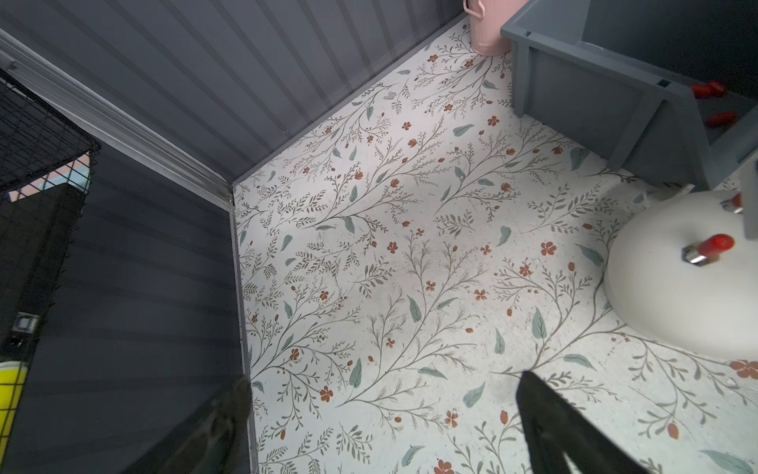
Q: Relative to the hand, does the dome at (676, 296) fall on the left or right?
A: It's right for the dome at (676, 296).
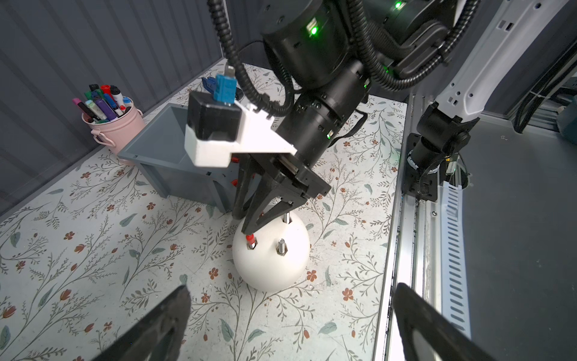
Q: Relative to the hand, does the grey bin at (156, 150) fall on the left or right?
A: It's left for the grey bin at (156, 150).
